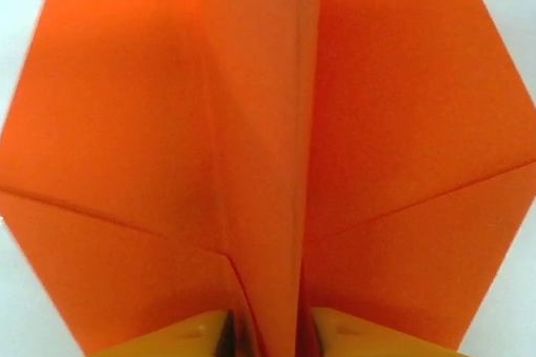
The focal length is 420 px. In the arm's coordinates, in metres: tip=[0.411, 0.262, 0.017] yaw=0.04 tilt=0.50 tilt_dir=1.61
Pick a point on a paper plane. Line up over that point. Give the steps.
Paper plane: at (271, 110)
Spot straight below the gripper: (268, 330)
Offset right in the picture ≈ 0.001 m
Offset up in the picture ≈ 0.046 m
Picture right, in the arm's axes = (cos(yaw), sin(yaw)) = (cos(0.04), sin(0.04)) = (0.999, 0.040)
Picture up, in the arm's axes = (-sin(yaw), cos(yaw)) = (-0.040, 0.999)
Move = offset right × picture right + offset up × picture up = 0.001 × (0.999, 0.040) + 0.046 × (-0.040, 0.999) = (-0.001, 0.046) m
New position = tip + move = (0.411, 0.262) + (-0.001, 0.046) = (0.410, 0.308) m
Length of the move = √((-0.001)² + 0.046²) = 0.046 m
Lined up before moving (within 0.02 m)? 0.046 ≥ 0.02, so no
